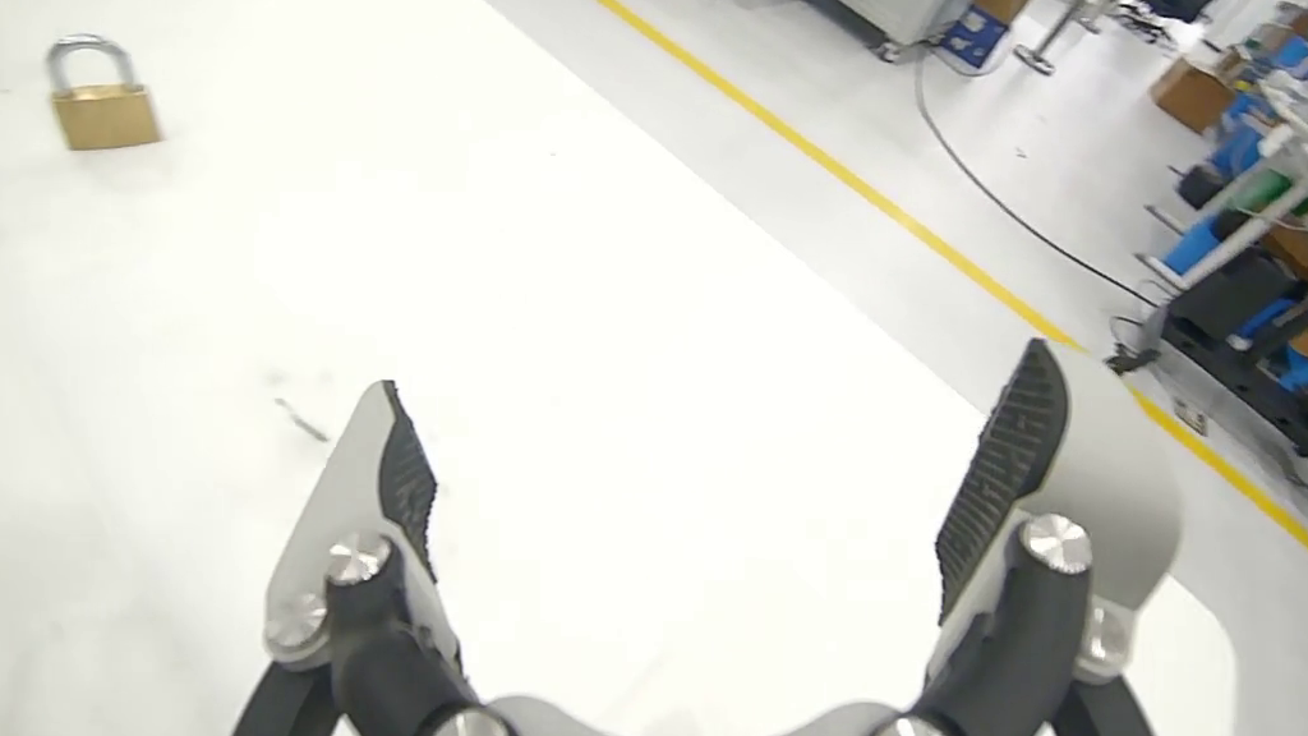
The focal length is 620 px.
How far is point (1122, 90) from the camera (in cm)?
431.1
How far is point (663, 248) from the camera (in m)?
0.419
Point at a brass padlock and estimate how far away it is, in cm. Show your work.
Position in the image: (97, 115)
Opposite edges: (53, 106), (136, 81)
Size in pixels = √((136 - 53)² + (106 - 81)²) = 87 px
Real size ≈ 4.2 cm
Distance = focal length × real size / size in pixels = 620 × 4.2 / 87 = 29.9 cm
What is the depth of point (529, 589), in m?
0.262
